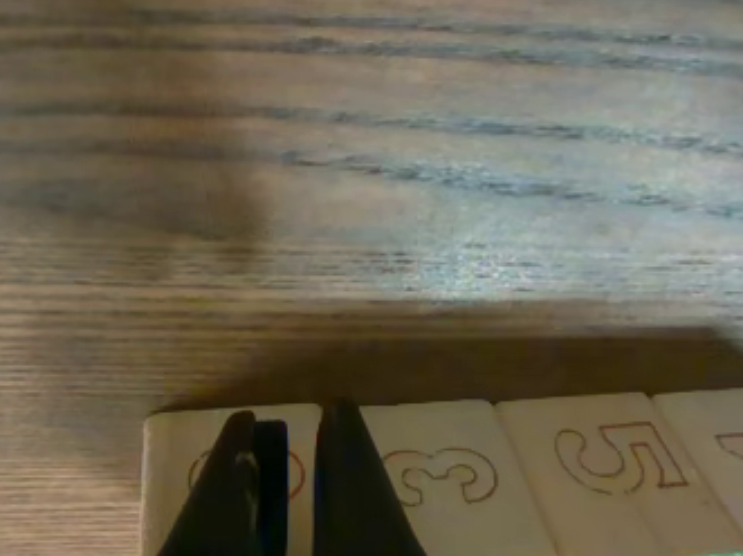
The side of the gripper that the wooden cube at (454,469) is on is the right.
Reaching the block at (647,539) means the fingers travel 5.7 cm right, 2.2 cm down and 0.4 cm forward.
